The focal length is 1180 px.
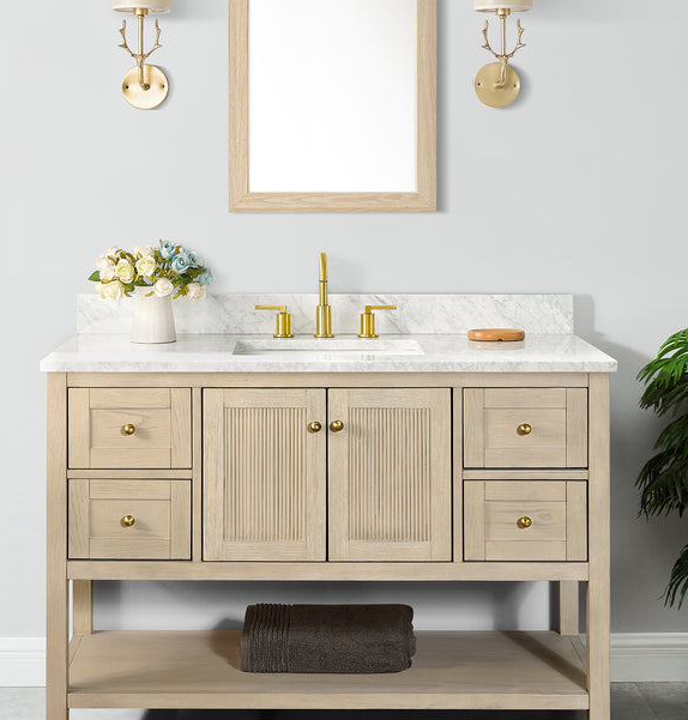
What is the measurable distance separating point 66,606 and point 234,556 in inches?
14.9

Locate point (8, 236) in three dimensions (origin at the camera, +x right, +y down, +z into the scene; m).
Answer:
(-0.85, -0.31, 2.96)

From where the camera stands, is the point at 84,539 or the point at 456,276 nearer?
the point at 84,539

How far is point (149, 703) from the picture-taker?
2.56 meters

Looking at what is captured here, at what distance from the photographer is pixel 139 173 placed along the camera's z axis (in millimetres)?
2958

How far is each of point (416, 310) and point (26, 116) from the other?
110cm

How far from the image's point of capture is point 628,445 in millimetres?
3073

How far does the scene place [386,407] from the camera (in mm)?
2546

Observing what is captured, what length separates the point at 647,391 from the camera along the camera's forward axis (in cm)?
288

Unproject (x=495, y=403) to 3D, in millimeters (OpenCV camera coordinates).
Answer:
(324, 92, 2550)

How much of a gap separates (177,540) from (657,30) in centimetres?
171

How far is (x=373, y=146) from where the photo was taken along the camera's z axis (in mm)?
2967

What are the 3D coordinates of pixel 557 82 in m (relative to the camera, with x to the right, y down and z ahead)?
(0.54, -0.70, 2.97)

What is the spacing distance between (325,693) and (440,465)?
550 mm

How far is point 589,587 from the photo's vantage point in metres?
2.59

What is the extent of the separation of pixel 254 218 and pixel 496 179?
0.62 m

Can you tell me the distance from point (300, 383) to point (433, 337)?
54 centimetres

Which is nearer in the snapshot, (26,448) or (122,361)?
(122,361)

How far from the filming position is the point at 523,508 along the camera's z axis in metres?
2.57

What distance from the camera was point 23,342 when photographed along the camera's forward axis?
299 cm
